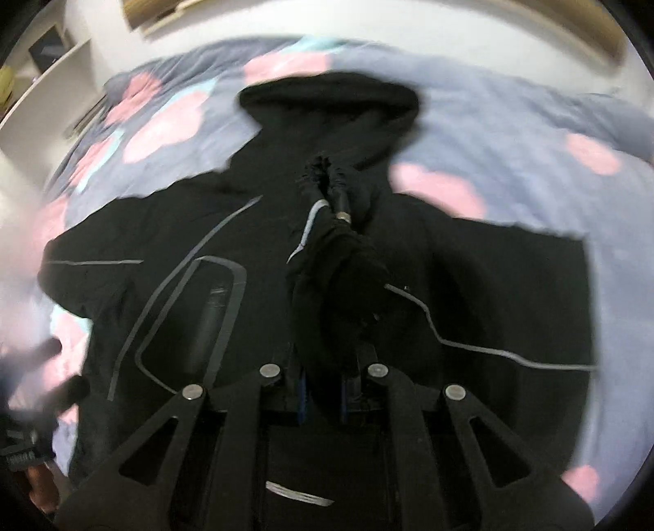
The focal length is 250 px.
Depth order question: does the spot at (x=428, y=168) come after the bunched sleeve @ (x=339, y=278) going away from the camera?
Yep.
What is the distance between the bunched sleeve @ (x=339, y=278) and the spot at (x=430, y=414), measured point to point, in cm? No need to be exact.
Around 7 centimetres.
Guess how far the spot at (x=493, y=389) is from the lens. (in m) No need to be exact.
Around 0.15 metres.
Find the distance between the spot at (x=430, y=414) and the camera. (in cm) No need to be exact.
Around 7 centimetres.
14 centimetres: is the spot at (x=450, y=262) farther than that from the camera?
Yep.
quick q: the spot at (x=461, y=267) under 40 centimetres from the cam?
Yep.
